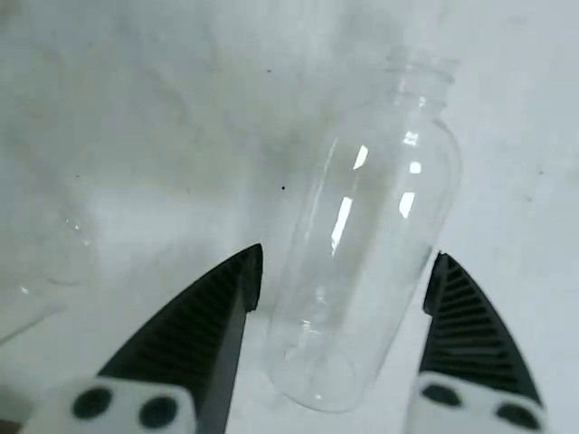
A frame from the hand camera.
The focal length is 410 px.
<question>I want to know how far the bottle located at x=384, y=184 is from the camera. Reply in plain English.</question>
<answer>Its depth is about 14.9 cm.</answer>
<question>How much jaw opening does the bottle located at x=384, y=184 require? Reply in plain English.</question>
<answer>Around 5.3 cm across.</answer>
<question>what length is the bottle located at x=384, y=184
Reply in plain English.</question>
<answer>Around 15.8 cm long.</answer>
